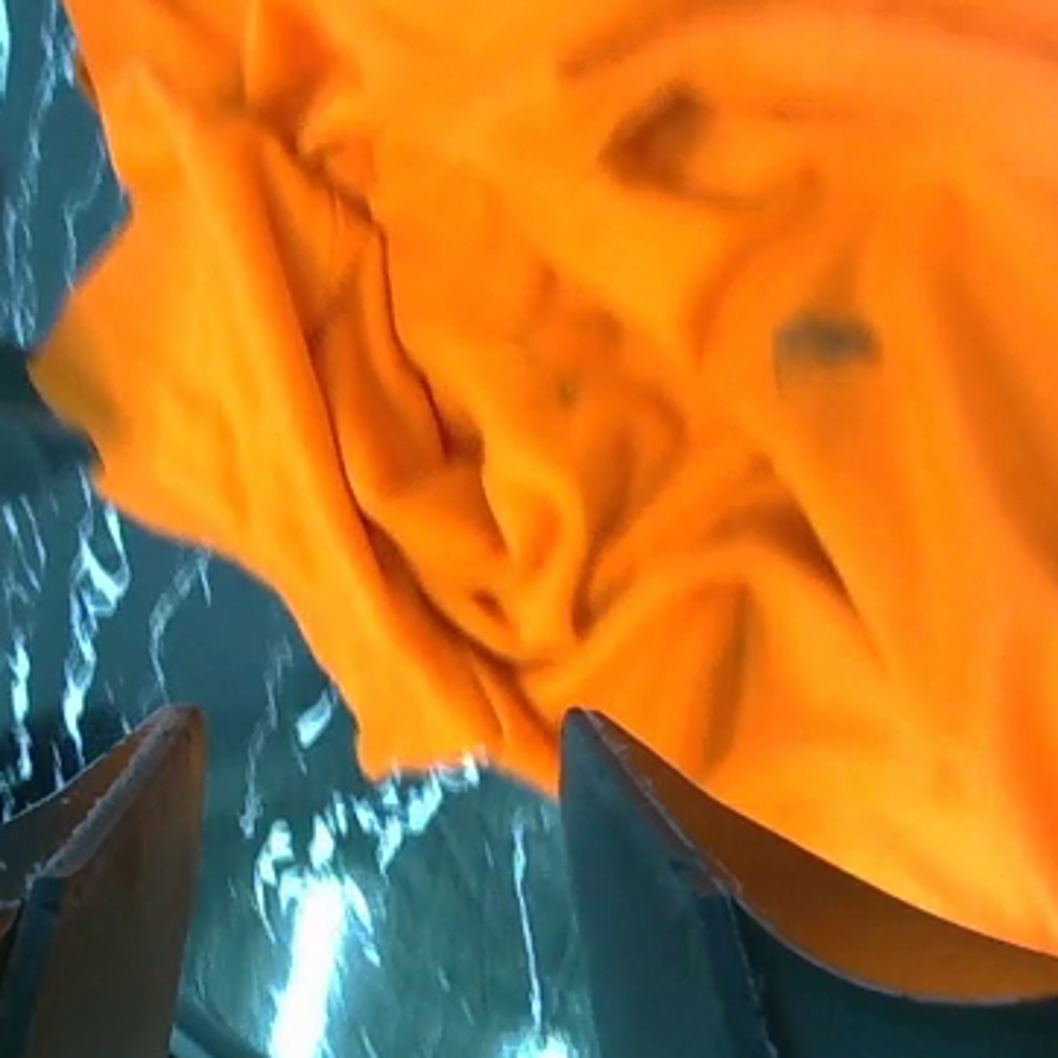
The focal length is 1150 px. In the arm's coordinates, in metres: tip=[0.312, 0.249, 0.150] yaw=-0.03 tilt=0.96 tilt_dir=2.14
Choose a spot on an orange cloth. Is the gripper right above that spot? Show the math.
Orange cloth: pixel (726, 308)
Going straight down, the gripper lands at: (747, 611)
Gap right in the picture ≈ -0.005 m
Gap up in the picture ≈ 0.064 m
Picture right, in the arm's axes = (cos(yaw), sin(yaw)) = (cos(-0.03), sin(-0.03)) = (1.000, -0.030)
Picture up, in the arm's axes = (-sin(yaw), cos(yaw)) = (0.030, 1.000)
Move = gap right × picture right + gap up × picture up = -0.005 × (1.000, -0.030) + 0.064 × (0.030, 1.000) = (-0.003, 0.064) m
Target = tip + move = (0.312, 0.249) + (-0.003, 0.064) = (0.309, 0.313) m
Length of the move = √((-0.003)² + 0.064²) = 0.064 m
Lined up (within 0.02 m)? 0.064 ≥ 0.02, so no
